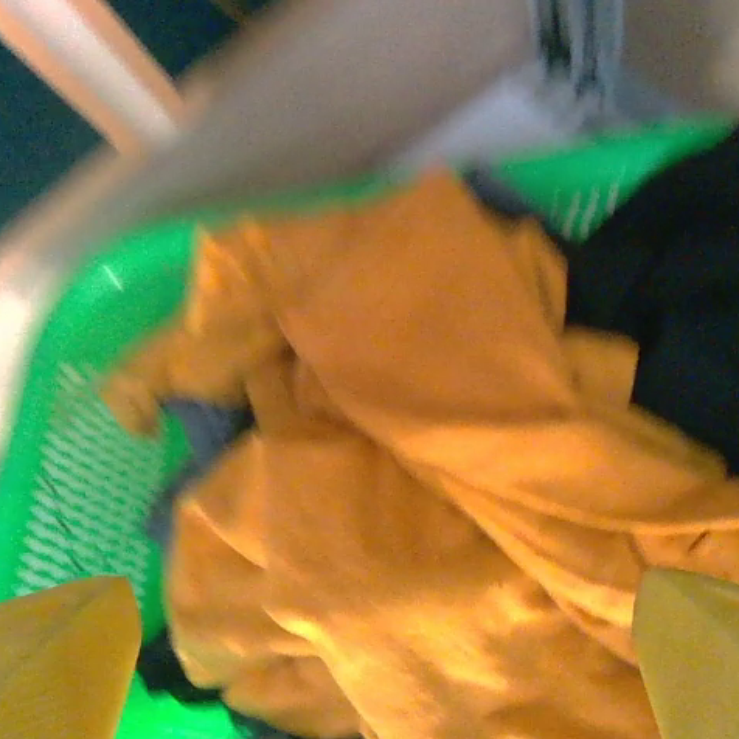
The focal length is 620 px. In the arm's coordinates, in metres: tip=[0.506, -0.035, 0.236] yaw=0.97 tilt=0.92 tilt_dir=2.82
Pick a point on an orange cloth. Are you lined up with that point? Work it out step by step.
Orange cloth: at (407, 565)
Where the gripper would land if it went straight down: (497, 622)
Error right in the image ≈ -0.022 m
Error up in the image ≈ 0.016 m
Image right, in the arm's axes = (cos(yaw), sin(yaw)) = (cos(0.97), sin(0.97)) = (0.565, 0.825)
Image up, in the arm's axes = (-sin(yaw), cos(yaw)) = (-0.825, 0.565)
Move = error right · image right + error up · image up = -0.022 · (0.565, 0.825) + 0.016 · (-0.825, 0.565) = (-0.026, -0.009) m
Target = tip + move = (0.506, -0.035) + (-0.026, -0.009) = (0.480, -0.044) m
Distance to move = √((-0.026)² + (-0.009)²) = 0.028 m
Lined up (within 0.02 m)? 0.028 ≥ 0.02, so no
